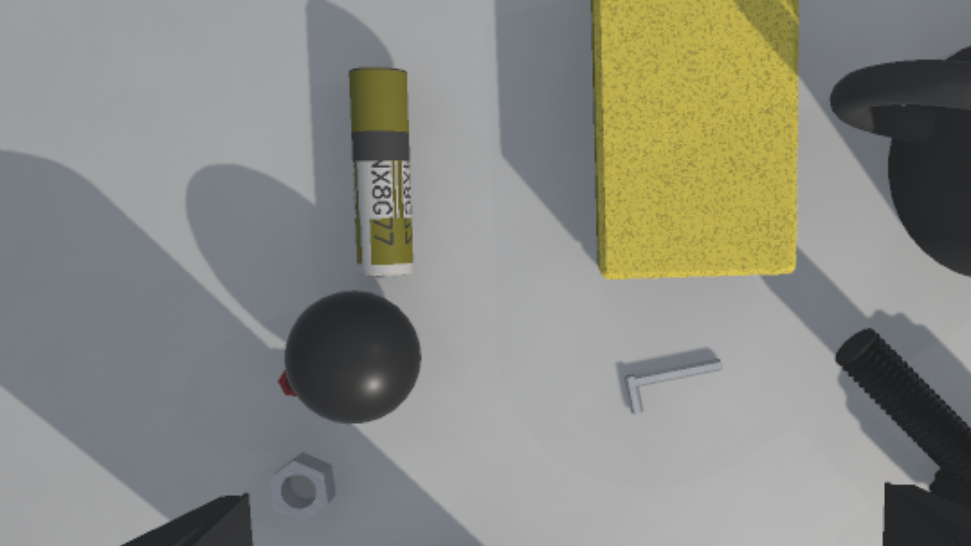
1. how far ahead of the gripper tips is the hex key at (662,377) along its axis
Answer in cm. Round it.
14 cm
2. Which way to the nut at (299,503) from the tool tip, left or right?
left
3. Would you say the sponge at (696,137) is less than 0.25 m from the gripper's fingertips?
yes
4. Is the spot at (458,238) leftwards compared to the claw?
yes
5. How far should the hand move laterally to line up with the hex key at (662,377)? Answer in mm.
34 mm to the right
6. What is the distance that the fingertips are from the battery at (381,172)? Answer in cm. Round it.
16 cm
